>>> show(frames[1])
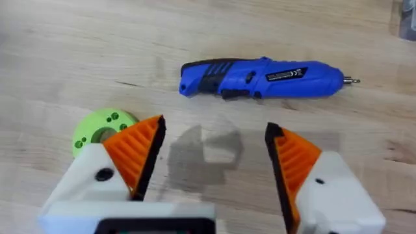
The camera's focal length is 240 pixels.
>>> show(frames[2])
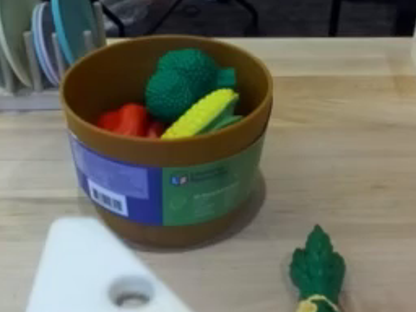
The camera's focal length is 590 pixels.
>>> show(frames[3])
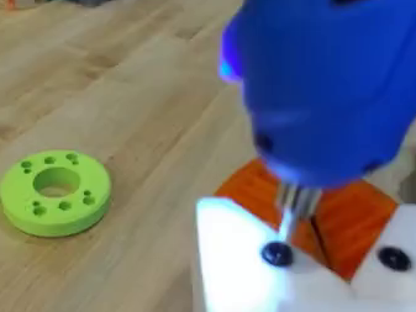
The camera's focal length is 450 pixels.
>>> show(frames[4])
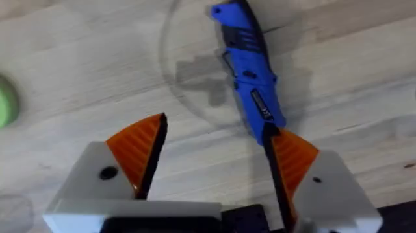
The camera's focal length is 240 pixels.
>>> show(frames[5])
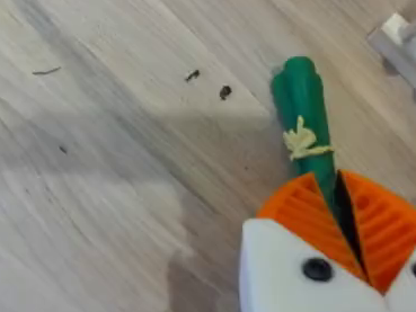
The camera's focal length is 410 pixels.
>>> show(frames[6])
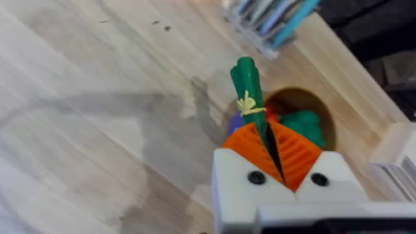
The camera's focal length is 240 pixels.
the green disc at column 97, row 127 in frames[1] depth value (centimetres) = 30.6
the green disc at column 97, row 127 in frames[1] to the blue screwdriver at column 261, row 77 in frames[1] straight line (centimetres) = 21.5
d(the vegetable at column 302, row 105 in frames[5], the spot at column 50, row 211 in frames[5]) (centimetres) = 13.2
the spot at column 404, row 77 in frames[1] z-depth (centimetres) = 32.1
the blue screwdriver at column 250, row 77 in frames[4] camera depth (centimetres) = 29.0
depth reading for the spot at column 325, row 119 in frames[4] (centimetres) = 35.3
